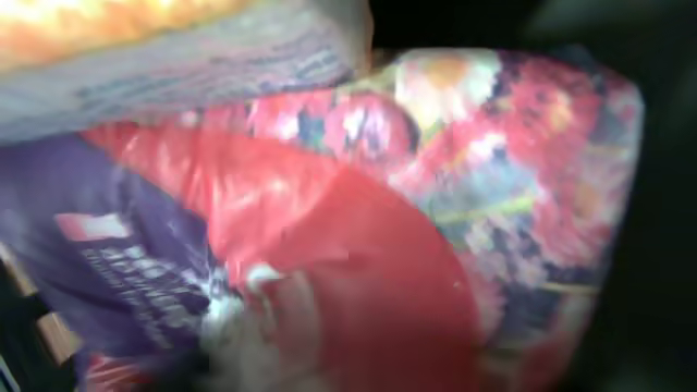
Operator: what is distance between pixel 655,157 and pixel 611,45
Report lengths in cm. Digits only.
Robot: 2.9
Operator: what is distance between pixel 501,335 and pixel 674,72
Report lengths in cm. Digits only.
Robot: 6.9
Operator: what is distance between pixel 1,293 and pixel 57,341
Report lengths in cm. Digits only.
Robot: 2.6
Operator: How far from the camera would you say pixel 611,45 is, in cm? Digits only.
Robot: 7.9
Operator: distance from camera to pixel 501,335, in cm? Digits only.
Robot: 6.6
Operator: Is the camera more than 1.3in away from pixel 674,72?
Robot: Yes.
